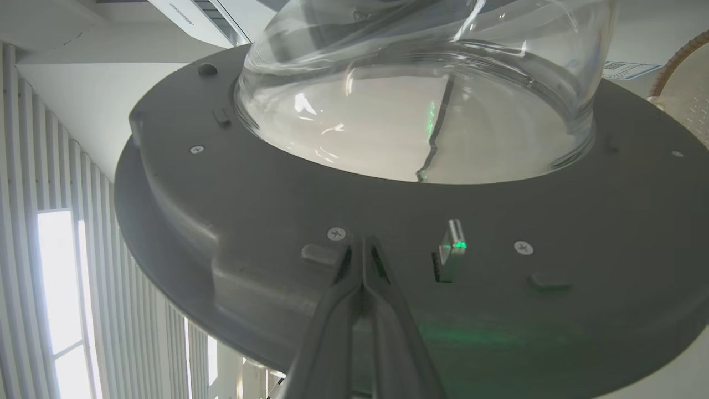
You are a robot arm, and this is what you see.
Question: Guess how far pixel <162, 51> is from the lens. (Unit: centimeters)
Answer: The camera is 171cm from pixel <162, 51>.

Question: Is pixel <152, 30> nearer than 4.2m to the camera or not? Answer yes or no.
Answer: Yes

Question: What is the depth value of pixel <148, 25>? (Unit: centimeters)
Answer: It's about 185cm away.

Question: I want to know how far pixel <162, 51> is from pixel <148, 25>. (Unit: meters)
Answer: I get 0.36m.

